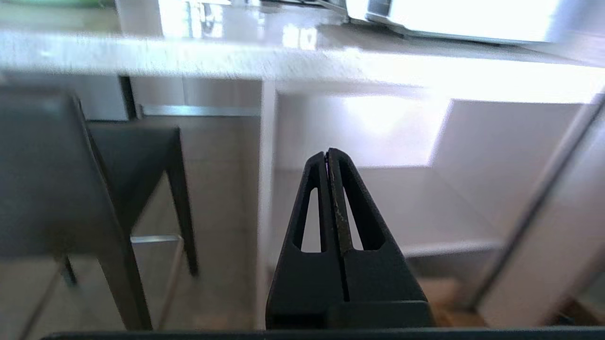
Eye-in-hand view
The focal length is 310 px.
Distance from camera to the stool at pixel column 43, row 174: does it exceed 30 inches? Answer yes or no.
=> no
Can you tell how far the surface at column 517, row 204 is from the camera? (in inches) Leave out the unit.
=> 25.9
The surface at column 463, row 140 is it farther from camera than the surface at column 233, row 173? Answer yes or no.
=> no
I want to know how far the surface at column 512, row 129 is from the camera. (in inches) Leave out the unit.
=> 26.3
